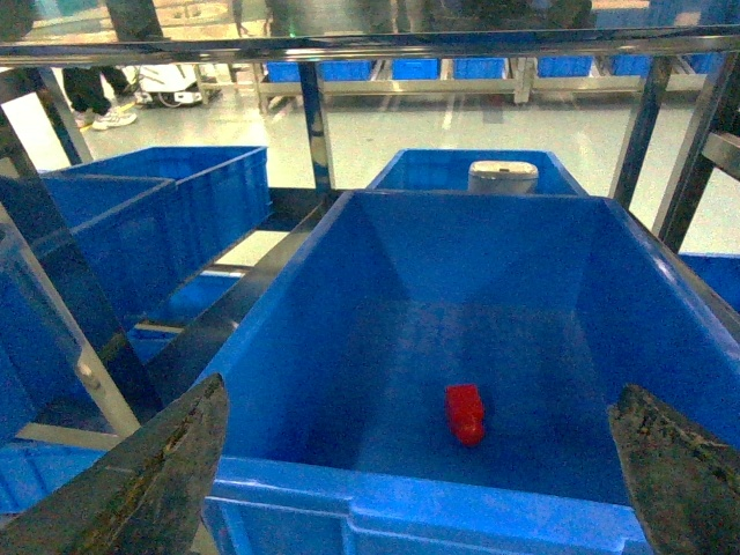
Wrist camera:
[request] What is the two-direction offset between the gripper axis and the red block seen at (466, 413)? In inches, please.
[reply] It's 2.9 inches right and 10.4 inches down in the gripper's frame.
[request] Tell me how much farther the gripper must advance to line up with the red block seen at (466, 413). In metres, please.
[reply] 0.253 metres from the fingertips.
